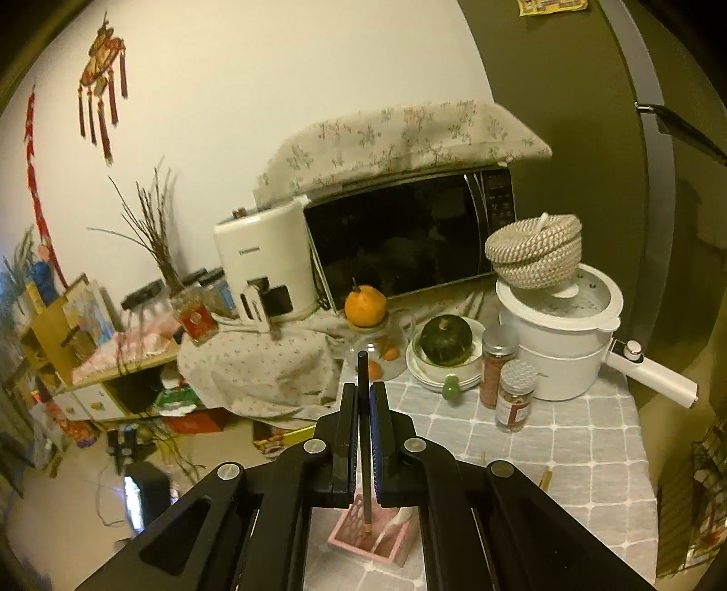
Is the point at (415, 486) more distant from the camera than 0.09 meters? Yes or no?
Answer:
no
the point at (384, 93) vs the point at (450, 129), which is further away
Answer:
the point at (384, 93)
Relative to the camera, is the point at (221, 165) farther off than the point at (391, 122)? Yes or no?
Answer:
yes
what is distance of the point at (284, 114) to the camera
Answer:
about 0.637 meters
